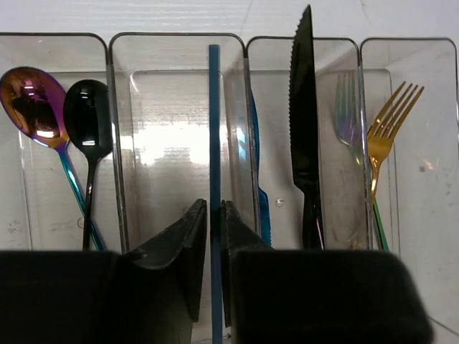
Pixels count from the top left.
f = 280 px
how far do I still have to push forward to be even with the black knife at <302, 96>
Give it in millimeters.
Approx. 76 mm
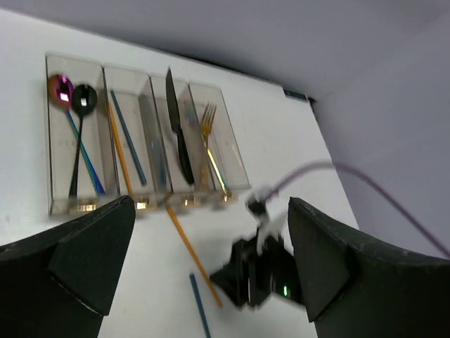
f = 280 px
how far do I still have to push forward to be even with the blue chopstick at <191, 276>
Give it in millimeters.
Approx. 66 mm
